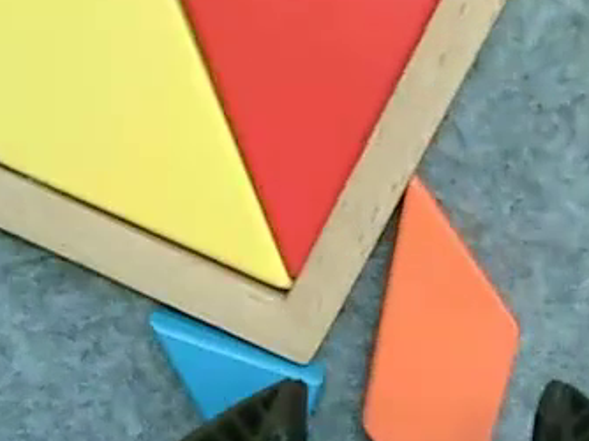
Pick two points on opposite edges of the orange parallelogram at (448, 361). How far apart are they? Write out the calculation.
Real span ≈ 2.6 cm
Edge pixels: (374, 347), (510, 374)
Apparent span = √((510 − 374)² + (374 − 347)²) = 139 px
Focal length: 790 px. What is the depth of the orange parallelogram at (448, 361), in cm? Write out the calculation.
Distance from the camera = focal length × real span / apparent span = 790 × 2.6 / 139 = 14.8 cm
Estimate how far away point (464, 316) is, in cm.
14.3
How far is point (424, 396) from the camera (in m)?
0.15
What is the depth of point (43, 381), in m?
0.16
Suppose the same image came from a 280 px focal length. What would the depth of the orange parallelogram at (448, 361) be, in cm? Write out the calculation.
Distance from the camera = focal length × real span / apparent span = 280 × 2.6 / 139 = 5.2 cm
